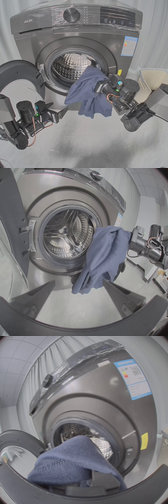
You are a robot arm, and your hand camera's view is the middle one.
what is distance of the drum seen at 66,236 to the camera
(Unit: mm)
About 515 mm
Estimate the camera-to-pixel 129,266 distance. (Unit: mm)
About 1503 mm
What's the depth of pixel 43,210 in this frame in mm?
About 141 mm
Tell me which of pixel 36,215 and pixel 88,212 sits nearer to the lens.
Pixel 36,215
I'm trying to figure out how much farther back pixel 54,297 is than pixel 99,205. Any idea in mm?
About 136 mm
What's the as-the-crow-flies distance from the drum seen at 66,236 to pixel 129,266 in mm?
About 1964 mm
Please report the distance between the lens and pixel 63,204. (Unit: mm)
About 159 mm
